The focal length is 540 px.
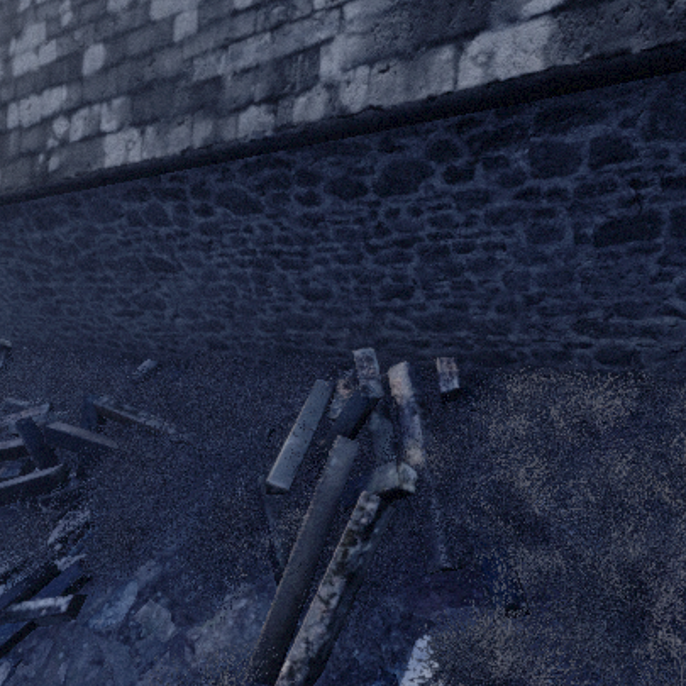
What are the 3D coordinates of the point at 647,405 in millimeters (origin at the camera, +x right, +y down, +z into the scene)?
(2401, 504, 4149)

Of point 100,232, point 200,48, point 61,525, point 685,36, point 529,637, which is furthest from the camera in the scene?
point 100,232

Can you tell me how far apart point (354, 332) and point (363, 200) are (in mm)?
1549

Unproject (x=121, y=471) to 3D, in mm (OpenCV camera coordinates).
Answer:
(-2372, 1405, 5803)

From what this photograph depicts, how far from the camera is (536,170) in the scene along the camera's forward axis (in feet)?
12.3

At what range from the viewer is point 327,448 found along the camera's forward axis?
4.93m

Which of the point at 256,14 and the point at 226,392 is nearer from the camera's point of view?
the point at 256,14

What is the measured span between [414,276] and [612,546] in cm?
263

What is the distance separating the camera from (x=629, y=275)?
3948 millimetres

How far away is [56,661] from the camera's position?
4640 millimetres

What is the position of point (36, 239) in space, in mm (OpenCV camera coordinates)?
(-3759, -1234, 6949)

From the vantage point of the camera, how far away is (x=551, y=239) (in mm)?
4028

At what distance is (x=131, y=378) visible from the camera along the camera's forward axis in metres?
7.17

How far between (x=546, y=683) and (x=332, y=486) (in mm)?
2058

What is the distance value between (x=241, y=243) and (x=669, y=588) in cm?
451

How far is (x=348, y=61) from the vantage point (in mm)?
3896

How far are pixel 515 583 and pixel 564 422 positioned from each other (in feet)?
4.79

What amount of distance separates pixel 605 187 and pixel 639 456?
6.25 feet

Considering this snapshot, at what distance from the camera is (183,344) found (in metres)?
7.23

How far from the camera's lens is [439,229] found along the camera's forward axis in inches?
172

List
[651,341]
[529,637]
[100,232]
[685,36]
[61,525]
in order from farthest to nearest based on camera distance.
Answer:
[100,232], [61,525], [651,341], [529,637], [685,36]

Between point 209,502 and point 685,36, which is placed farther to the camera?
point 209,502

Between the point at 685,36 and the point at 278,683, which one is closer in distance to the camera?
the point at 685,36
